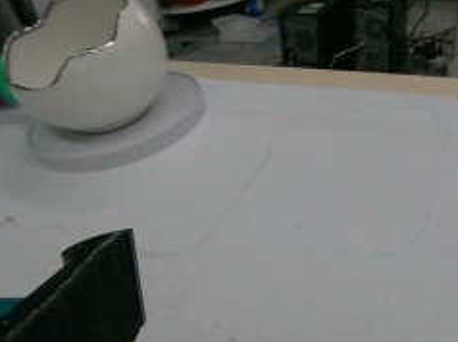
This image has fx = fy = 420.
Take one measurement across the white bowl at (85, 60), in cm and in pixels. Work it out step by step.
True size ≈ 13.5 cm
Opposite edges: (6, 65), (166, 65)
Apparent size = 166 − 6 = 160 px
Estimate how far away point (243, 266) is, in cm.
25.4
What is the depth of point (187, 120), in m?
0.38
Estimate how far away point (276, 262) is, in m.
0.25
